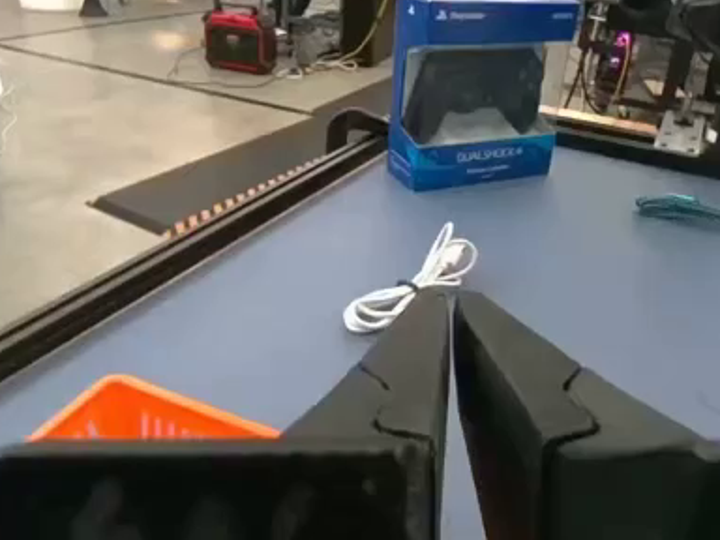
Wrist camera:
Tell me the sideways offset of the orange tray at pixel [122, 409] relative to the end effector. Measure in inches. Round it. left: 5
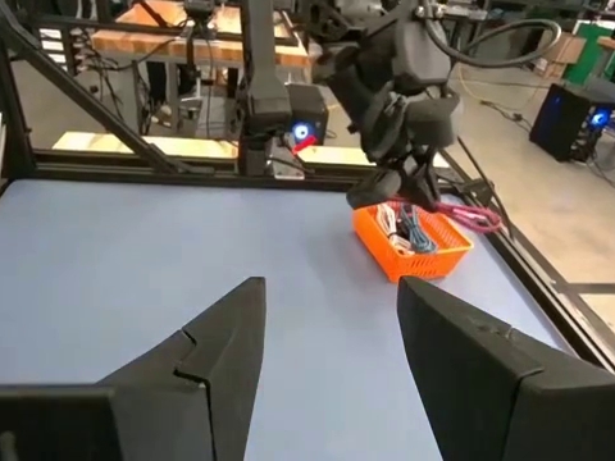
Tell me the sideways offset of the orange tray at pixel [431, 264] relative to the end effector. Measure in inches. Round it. right: 6
